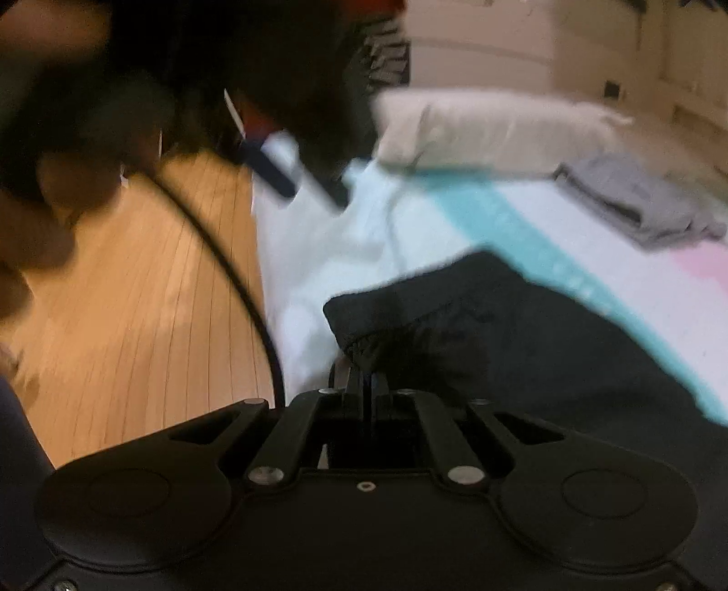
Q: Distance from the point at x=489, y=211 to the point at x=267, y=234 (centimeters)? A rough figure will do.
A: 23cm.
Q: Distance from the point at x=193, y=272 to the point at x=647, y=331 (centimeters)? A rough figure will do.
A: 96cm.
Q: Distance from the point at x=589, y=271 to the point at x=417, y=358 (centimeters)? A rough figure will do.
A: 22cm.
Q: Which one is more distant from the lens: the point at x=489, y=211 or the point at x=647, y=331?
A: The point at x=489, y=211.
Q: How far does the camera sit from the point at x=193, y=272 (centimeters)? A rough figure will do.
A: 85cm.
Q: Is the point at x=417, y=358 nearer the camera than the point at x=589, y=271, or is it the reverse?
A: The point at x=417, y=358.
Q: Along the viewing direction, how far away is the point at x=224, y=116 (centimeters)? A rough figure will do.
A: 13cm.
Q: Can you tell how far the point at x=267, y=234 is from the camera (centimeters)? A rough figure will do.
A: 33cm.
